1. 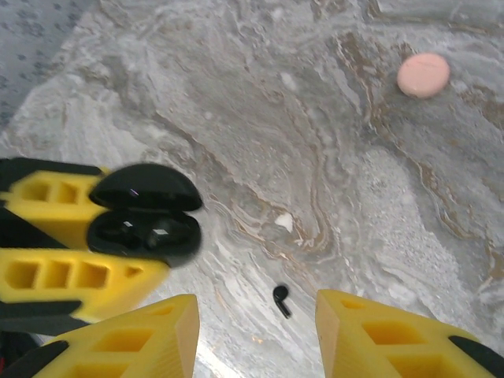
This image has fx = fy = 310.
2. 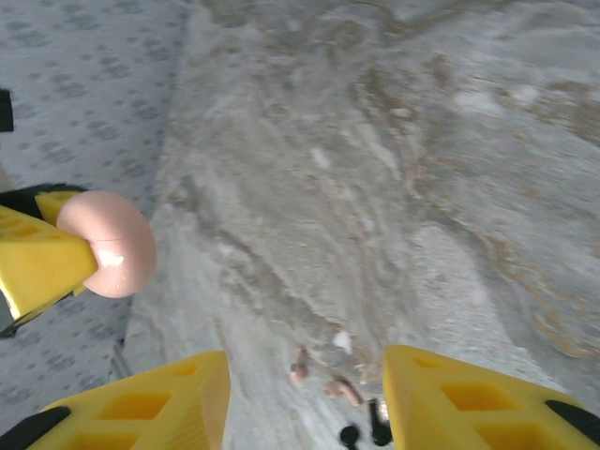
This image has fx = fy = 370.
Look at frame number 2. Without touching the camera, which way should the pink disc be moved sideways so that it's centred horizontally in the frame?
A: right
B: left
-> A
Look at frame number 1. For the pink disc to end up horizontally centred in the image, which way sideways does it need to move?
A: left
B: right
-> A
